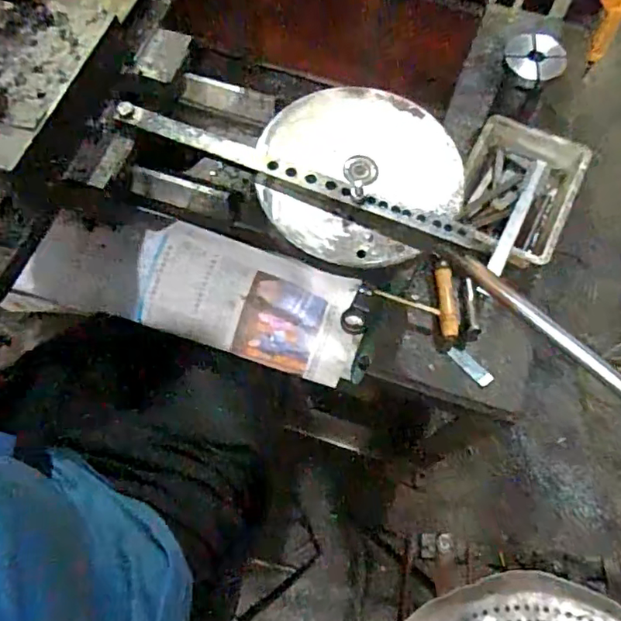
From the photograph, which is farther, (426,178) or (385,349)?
(385,349)

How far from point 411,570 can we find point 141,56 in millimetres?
591

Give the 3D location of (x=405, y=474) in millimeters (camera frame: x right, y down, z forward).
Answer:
(103, 174, 584)

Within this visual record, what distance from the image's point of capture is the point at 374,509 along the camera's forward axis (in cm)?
58.8

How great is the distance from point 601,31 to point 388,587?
2.666 ft

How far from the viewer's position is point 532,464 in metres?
0.56

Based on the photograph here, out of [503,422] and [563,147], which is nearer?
[503,422]

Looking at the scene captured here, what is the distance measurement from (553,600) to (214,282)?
0.46 m

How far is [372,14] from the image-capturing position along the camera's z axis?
60.8 centimetres

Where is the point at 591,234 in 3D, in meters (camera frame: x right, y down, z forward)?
(0.712, -0.193, 1.353)

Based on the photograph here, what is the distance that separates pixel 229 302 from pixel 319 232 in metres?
0.15

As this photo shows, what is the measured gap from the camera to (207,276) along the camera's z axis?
57.6 cm

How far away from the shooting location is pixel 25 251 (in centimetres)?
47.5

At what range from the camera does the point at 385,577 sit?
58.8cm

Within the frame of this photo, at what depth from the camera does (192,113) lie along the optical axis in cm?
55.5

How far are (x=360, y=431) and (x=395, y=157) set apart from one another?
28.2 centimetres

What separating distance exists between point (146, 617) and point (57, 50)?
0.48 meters

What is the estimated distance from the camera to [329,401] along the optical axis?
586 mm

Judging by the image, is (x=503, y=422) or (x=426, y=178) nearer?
(x=426, y=178)

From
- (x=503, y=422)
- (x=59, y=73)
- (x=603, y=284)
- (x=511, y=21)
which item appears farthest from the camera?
(x=603, y=284)

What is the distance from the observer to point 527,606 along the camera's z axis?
0.53 meters

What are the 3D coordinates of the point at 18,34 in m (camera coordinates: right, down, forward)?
(-0.243, -0.232, 0.459)

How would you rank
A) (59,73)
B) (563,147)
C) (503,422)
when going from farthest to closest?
(563,147), (503,422), (59,73)
